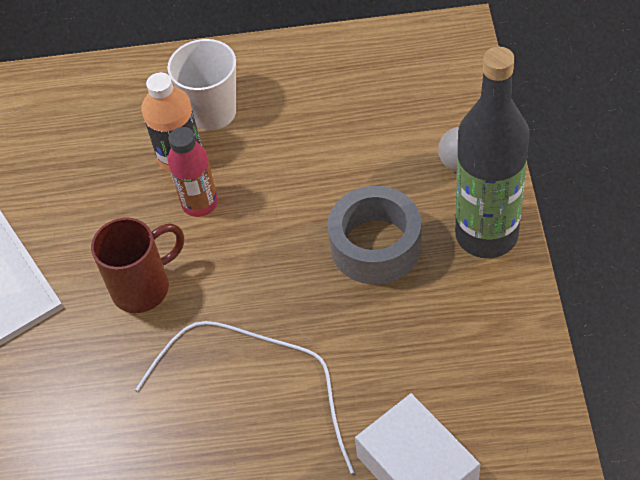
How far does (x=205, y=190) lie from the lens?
1.387 metres

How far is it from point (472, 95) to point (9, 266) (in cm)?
63.0

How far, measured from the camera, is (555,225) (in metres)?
2.120

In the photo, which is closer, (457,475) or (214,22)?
(457,475)

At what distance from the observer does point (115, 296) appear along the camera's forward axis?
52.30 inches

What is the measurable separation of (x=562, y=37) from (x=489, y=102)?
4.271ft

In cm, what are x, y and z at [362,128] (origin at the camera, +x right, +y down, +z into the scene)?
(5.5, -14.5, 148.1)

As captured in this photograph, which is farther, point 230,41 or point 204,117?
point 230,41

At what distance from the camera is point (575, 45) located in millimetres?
2371

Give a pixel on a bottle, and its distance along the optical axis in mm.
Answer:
(166, 114), 1381 mm

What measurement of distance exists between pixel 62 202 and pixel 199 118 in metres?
0.205

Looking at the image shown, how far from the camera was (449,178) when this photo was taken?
1.424m

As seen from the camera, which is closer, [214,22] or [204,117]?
[204,117]

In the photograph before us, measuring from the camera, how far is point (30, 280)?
1.384m

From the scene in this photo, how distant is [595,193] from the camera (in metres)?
2.154

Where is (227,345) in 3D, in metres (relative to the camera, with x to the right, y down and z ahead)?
(-0.106, 0.121, 1.313)

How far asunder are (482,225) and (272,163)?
30.5cm

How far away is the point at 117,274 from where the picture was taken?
1279mm
